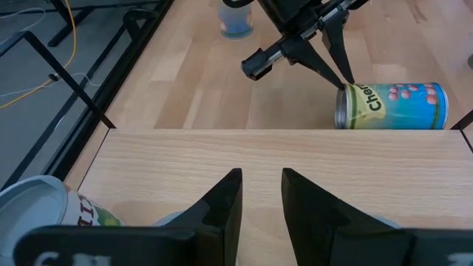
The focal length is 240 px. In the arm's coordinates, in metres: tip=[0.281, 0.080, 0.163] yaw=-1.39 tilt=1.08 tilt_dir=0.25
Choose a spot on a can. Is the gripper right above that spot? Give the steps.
Can: at (377, 106)
Going straight down, the gripper lands at: (268, 253)
Error right in the picture ≈ 0.128 m
Error up in the picture ≈ 0.135 m
Picture right, in the arm's axes = (cos(yaw), sin(yaw)) = (cos(-1.39), sin(-1.39)) = (0.180, -0.984)
Picture up, in the arm's axes = (-sin(yaw), cos(yaw)) = (0.984, 0.180)
Move = error right * picture right + error up * picture up = 0.128 * (0.180, -0.984) + 0.135 * (0.984, 0.180) = (0.156, -0.102) m
Target = tip + move = (0.281, 0.080) + (0.156, -0.102) = (0.437, -0.022) m
Distance to move = sqrt(0.156^2 + (-0.102)^2) = 0.186 m
Lined up (within 0.02 m)? 0.186 >= 0.02, so no
